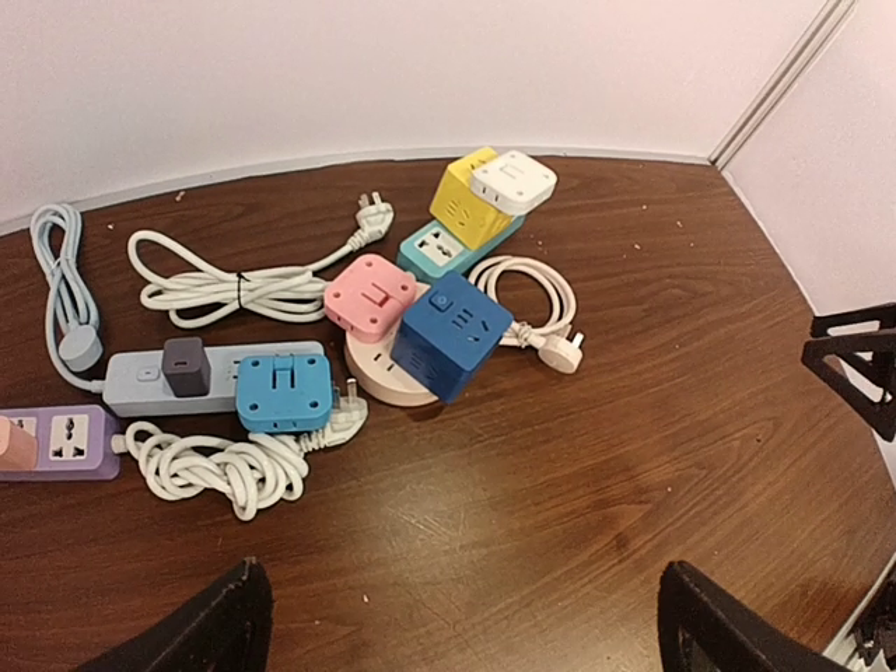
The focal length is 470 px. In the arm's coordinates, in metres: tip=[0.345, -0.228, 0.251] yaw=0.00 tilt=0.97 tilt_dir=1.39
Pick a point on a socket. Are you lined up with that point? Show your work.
Socket: pixel (73, 434)
Going straight down, the gripper lands at: (377, 593)
Offset right in the image ~ -0.236 m
Offset up in the image ~ 0.074 m
Image right, in the arm's axes = (cos(yaw), sin(yaw)) = (cos(0.00), sin(0.00)) = (1.000, 0.000)
Image up, in the arm's axes = (-sin(yaw), cos(yaw)) = (0.000, 1.000)
Move = offset right * image right + offset up * image up = -0.236 * (1.000, 0.000) + 0.074 * (0.000, 1.000) = (-0.236, 0.074) m
New position = tip + move = (0.345, -0.228) + (-0.236, 0.074) = (0.109, -0.154) m
Distance to move = sqrt((-0.236)**2 + 0.074**2) = 0.247 m
Lined up (within 0.02 m)? 0.247 >= 0.02, so no
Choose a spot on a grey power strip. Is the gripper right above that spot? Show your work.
Grey power strip: pixel (137, 391)
Going straight down, the gripper lands at: (377, 593)
Offset right in the image ~ -0.190 m
Offset up in the image ~ 0.115 m
Image right, in the arm's axes = (cos(yaw), sin(yaw)) = (cos(0.00), sin(0.00)) = (1.000, 0.000)
Image up, in the arm's axes = (-sin(yaw), cos(yaw)) = (0.000, 1.000)
Move = offset right * image right + offset up * image up = -0.190 * (1.000, 0.000) + 0.115 * (0.000, 1.000) = (-0.190, 0.115) m
New position = tip + move = (0.345, -0.228) + (-0.190, 0.115) = (0.155, -0.113) m
Distance to move = sqrt((-0.190)**2 + 0.115**2) = 0.222 m
Lined up (within 0.02 m)? 0.222 >= 0.02, so no
